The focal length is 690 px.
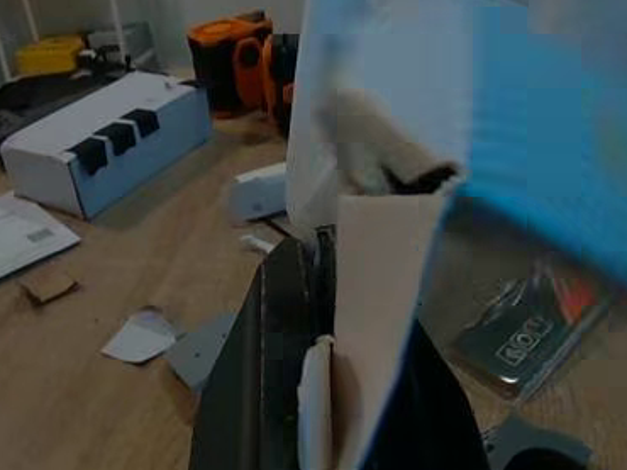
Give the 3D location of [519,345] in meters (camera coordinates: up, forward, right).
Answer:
(-0.056, 0.368, 0.105)

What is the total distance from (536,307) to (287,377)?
13.17 inches

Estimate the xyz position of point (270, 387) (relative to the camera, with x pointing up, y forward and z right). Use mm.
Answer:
(-16, 73, -5)

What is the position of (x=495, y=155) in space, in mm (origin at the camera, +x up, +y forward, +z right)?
(7, 63, 16)

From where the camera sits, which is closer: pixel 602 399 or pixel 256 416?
pixel 256 416

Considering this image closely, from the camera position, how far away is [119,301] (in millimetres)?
448

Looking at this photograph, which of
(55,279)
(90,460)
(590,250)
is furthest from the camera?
(55,279)

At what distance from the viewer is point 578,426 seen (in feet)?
1.096

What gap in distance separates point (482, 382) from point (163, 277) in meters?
0.220

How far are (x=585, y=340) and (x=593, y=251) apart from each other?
34.4 centimetres

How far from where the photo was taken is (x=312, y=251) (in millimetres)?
98

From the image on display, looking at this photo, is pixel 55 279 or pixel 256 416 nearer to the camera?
pixel 256 416

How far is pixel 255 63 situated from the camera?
679mm

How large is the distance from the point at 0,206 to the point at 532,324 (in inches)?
17.32

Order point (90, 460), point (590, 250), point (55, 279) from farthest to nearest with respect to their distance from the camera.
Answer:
point (55, 279), point (90, 460), point (590, 250)

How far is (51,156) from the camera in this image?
1.724 ft

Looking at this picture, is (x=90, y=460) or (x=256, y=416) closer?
(x=256, y=416)

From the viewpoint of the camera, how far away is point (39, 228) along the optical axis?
53.3cm

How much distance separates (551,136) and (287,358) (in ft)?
0.118

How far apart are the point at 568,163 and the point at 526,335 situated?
1.067ft

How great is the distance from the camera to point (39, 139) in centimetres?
55.7

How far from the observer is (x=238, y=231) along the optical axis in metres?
0.506

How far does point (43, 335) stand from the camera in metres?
0.427
